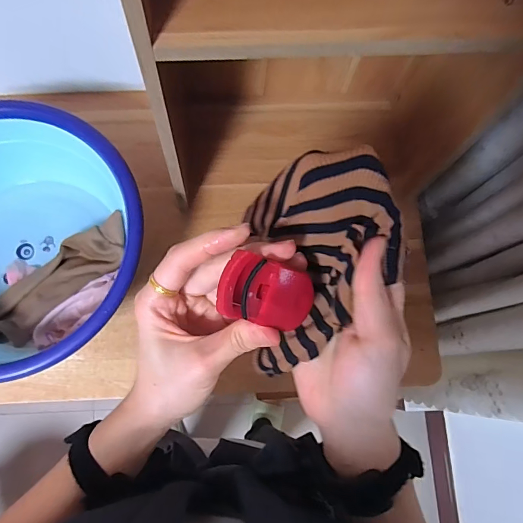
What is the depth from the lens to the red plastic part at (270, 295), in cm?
23.1
